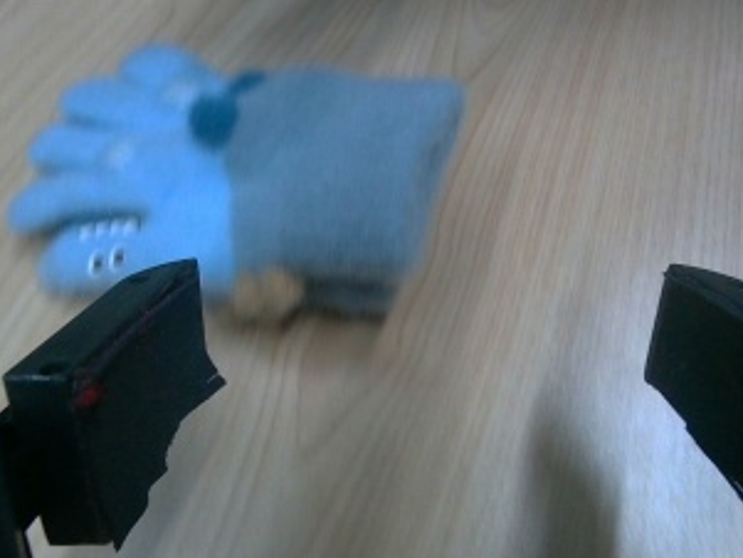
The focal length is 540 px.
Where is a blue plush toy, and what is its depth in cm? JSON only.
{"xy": [262, 174], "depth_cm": 13.2}
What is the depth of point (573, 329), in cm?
13.3
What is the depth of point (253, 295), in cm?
12.9
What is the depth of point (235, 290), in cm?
13.1
